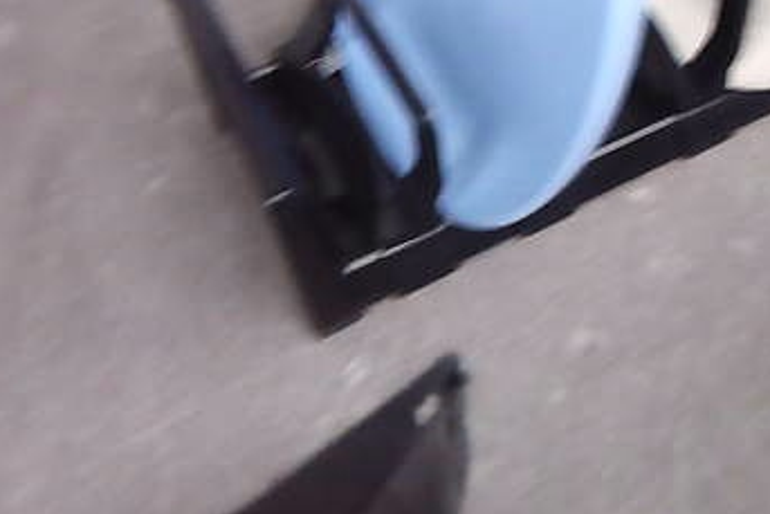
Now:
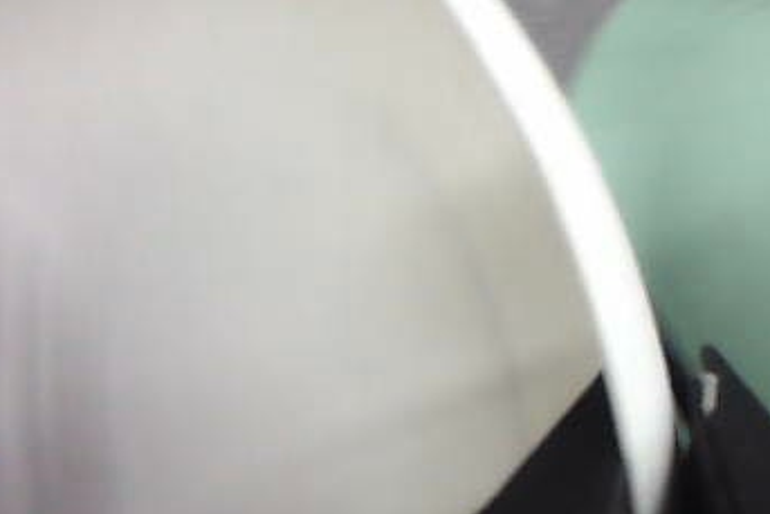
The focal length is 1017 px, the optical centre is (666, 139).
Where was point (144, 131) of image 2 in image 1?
out of view
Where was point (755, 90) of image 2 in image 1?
out of view
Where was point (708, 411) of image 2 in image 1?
on the gripper
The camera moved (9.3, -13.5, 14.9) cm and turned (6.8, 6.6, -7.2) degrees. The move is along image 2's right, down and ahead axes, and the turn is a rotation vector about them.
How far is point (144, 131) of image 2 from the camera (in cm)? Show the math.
In image 1: out of view, so can't triangulate
Estimated depth: about 18.1 cm
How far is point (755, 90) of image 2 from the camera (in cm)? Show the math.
In image 1: out of view, so can't triangulate
Estimated depth: about 35.9 cm
